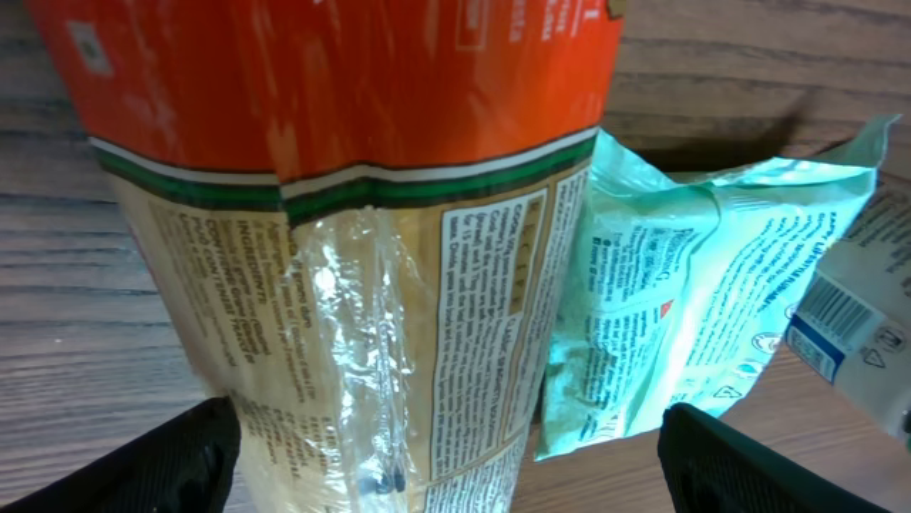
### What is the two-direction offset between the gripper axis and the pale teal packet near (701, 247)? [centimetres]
5.8 cm right / 2.8 cm up

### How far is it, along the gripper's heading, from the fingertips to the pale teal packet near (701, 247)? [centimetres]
Approximately 2.7 cm

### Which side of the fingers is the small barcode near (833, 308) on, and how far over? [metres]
0.099 m right

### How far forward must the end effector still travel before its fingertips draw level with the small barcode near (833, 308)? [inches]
Approximately 1.2 in

